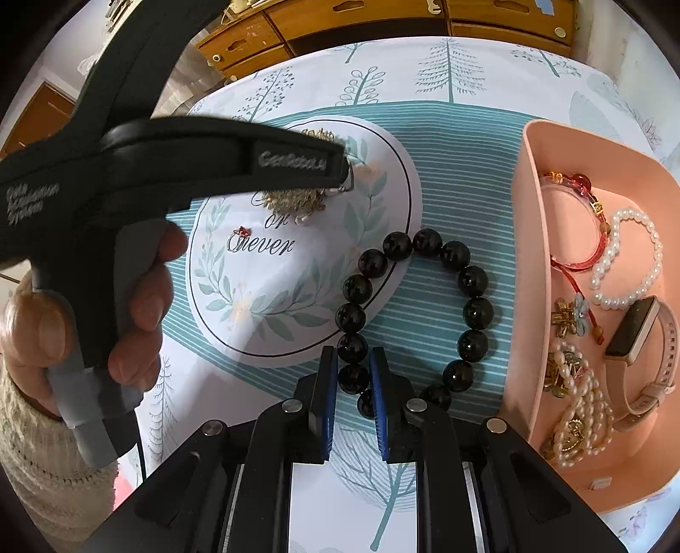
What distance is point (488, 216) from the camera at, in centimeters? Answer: Approximately 12.7 cm.
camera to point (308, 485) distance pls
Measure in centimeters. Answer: Approximately 12.7 cm.
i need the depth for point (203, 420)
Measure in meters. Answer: Approximately 0.163 m.
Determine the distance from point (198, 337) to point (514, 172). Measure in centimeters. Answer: Approximately 25.4 cm.
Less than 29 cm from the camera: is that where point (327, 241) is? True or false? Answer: True.
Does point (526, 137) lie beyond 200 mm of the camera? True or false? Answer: False.
